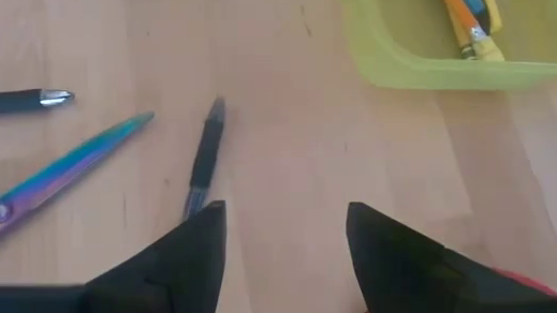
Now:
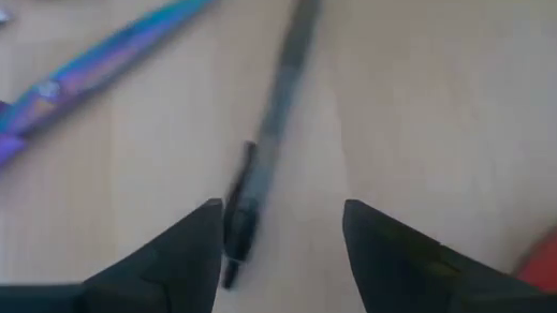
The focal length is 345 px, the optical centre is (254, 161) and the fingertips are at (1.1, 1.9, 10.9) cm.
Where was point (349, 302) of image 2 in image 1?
out of view
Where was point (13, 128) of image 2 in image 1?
out of view
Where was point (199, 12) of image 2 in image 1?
[127, 138]
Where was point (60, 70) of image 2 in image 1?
[8, 193]
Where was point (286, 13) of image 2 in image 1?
[198, 136]
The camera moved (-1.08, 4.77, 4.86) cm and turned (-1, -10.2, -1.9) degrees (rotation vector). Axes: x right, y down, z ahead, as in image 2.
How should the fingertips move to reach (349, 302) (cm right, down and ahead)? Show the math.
In image 1: out of view, so can't triangulate
Depth ~ 12.1 cm
Right of the camera = (x - centre x) * depth / focal length = (349 - 254) * 12.1 / 345 = 3.3 cm
Down from the camera = (y - centre y) * depth / focal length = (302 - 161) * 12.1 / 345 = 4.9 cm
Offset = (right, down, depth) - fingertips = (3.3, 4.9, 12.1) - (1.1, 1.9, 10.9) = (2.2, 3.0, 1.2) cm
Between the fingers? no
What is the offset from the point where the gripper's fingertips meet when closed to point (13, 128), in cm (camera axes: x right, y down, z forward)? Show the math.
In image 1: out of view, so can't triangulate
Depth ~ 13.9 cm
Right of the camera ~ -9.9 cm
Down from the camera ~ -1.4 cm
Offset = (right, down, depth) - fingertips = (-9.9, -1.4, 13.9) - (1.1, 1.9, 10.9) = (-11.0, -3.3, 3.0) cm
Between the fingers? no
